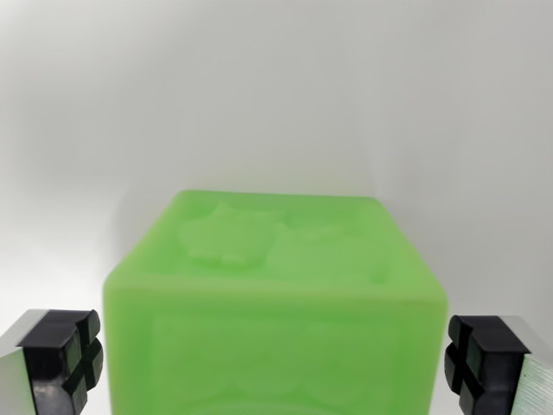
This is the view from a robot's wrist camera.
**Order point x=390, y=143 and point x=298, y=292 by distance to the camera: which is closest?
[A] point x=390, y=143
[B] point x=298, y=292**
[B]

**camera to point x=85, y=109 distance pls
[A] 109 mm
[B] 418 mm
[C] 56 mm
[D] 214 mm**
[A]

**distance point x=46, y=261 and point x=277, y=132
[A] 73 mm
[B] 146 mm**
[A]

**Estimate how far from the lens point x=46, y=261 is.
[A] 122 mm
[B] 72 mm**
[A]

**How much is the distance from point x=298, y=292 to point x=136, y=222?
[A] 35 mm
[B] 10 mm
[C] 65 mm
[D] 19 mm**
[C]

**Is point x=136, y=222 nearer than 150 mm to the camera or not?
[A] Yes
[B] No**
[A]

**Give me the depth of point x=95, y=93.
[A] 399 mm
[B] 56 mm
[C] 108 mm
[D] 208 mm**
[C]

